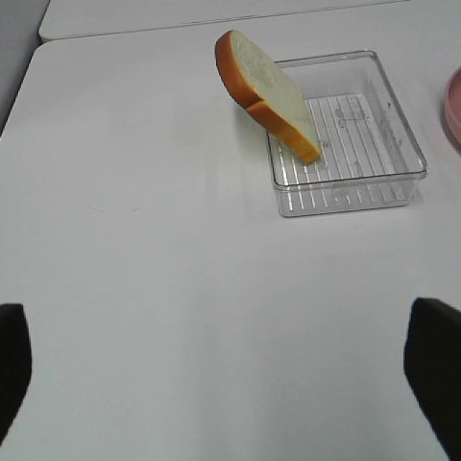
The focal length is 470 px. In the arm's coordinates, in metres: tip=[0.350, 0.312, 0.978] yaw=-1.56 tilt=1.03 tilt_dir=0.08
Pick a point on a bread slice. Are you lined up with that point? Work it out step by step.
Bread slice: pixel (255, 82)
Going straight down, the gripper lands: below the picture
Error right in the picture ≈ 0.021 m
Error up in the picture ≈ 0.308 m
Picture right, in the arm's axes = (cos(yaw), sin(yaw)) = (cos(-1.56), sin(-1.56)) = (0.011, -1.000)
Picture up, in the arm's axes = (-sin(yaw), cos(yaw)) = (1.000, 0.011)
Move = error right × picture right + error up × picture up = 0.021 × (0.011, -1.000) + 0.308 × (1.000, 0.011) = (0.308, -0.018) m
New position = tip + move = (0.350, 0.312) + (0.308, -0.018) = (0.658, 0.294) m
Distance to move = √(0.308² + (-0.018)²) = 0.309 m
Lined up (within 0.02 m)? 0.309 ≥ 0.02, so no
